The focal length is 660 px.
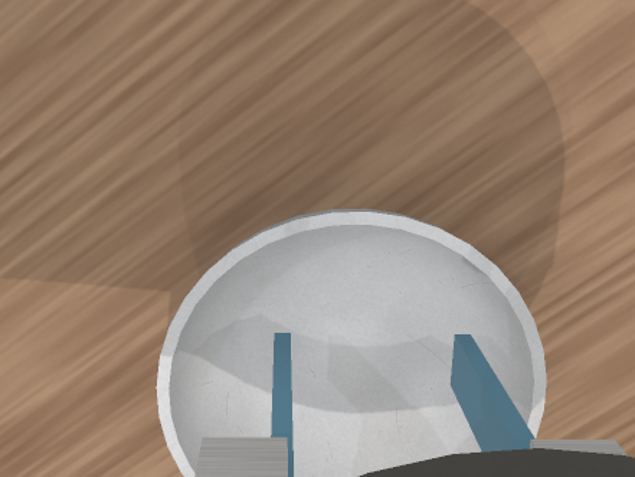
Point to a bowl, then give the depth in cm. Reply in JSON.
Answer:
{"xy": [344, 345], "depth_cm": 19.0}

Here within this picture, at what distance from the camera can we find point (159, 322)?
190mm

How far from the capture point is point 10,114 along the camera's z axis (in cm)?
17.0

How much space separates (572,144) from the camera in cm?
17.8

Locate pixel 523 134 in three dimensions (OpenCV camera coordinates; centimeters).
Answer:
(5.4, -2.8, 17.7)

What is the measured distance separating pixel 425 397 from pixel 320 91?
0.301ft

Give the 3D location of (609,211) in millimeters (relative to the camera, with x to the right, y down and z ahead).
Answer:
(80, -8, 184)

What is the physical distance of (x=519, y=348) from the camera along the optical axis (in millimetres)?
167

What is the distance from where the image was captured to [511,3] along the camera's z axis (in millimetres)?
167

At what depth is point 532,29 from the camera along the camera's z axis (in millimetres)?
169

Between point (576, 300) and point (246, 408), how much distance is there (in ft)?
0.324

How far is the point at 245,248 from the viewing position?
15.0 cm

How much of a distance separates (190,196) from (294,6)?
57 mm

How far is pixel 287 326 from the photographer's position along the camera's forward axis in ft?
0.614
